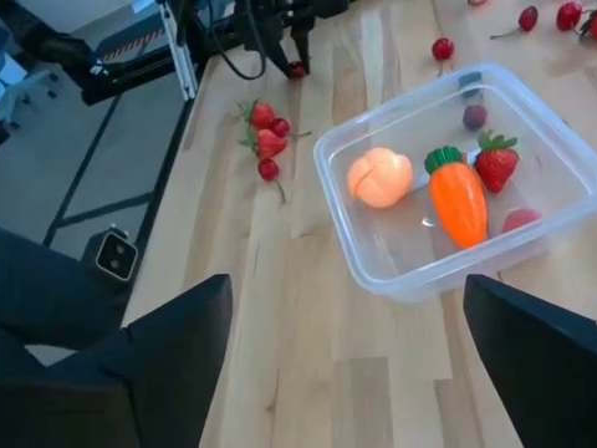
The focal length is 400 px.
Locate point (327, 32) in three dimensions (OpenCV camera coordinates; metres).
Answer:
(0.044, -0.282, 0.595)

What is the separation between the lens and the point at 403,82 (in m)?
0.457

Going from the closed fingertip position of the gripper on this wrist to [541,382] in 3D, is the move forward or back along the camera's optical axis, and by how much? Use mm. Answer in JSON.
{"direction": "back", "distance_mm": 34}

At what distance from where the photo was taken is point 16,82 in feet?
12.743

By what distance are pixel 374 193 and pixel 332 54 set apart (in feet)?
0.991

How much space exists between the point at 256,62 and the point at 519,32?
37.2cm

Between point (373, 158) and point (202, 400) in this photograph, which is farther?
point (373, 158)

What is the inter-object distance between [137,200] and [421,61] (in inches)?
78.28

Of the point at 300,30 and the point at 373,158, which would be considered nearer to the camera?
the point at 373,158

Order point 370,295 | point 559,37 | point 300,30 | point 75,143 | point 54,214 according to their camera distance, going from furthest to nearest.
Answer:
point 75,143 > point 54,214 > point 300,30 > point 559,37 > point 370,295

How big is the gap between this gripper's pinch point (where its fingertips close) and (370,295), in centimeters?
22.3

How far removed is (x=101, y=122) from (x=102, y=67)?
2486mm

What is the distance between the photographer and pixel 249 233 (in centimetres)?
42.4

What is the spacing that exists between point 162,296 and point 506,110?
1.200 ft

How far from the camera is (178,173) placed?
54.5 cm

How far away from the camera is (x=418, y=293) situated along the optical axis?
11.80 inches

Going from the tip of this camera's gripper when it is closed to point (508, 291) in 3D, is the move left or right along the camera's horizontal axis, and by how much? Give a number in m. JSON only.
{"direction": "right", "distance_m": 0.031}

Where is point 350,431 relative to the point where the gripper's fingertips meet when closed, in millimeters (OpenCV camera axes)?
(19, 122, 164)

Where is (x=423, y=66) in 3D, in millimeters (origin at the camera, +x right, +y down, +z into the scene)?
(145, -182, 460)

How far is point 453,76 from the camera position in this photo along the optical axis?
32.8cm

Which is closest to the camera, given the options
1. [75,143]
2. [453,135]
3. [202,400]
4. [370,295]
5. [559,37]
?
[202,400]

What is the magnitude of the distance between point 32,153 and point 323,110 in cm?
340.9

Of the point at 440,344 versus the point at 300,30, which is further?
the point at 300,30

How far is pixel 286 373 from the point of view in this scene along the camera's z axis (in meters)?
0.316

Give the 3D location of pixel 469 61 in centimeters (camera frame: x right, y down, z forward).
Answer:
(18.7, -17.8, 43.1)

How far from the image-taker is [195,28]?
69.2 centimetres

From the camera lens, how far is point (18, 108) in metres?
3.818
